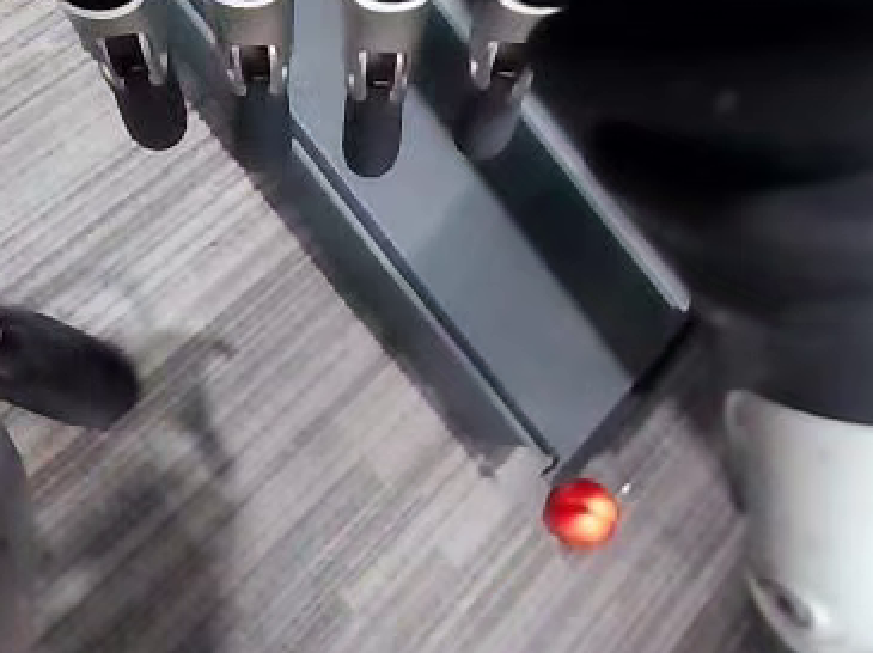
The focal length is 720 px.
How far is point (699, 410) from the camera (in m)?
0.76
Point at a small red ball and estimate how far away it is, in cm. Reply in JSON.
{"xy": [582, 508], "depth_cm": 65.0}
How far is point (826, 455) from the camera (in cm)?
10.2
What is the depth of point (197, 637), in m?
0.58
